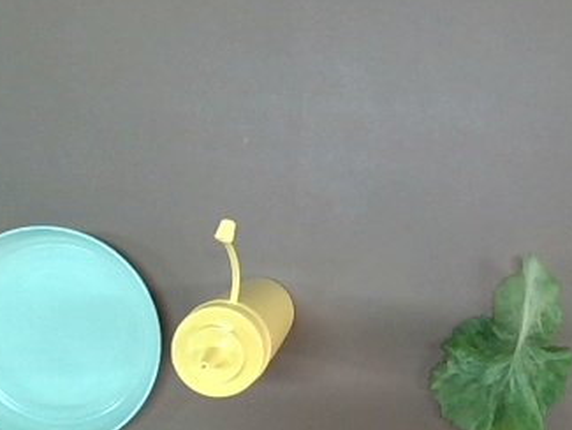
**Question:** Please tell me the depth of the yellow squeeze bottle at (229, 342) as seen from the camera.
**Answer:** approx. 44.2cm

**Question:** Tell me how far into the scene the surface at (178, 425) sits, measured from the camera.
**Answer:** approx. 62.7cm

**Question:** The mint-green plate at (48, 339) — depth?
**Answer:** approx. 63.1cm

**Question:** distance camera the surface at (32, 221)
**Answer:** approx. 64.0cm

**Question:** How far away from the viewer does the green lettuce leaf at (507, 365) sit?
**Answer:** approx. 56.7cm

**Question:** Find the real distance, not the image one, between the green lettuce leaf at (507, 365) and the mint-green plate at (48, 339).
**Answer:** approx. 40.8cm

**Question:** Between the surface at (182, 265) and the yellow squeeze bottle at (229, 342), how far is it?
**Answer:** approx. 19.2cm

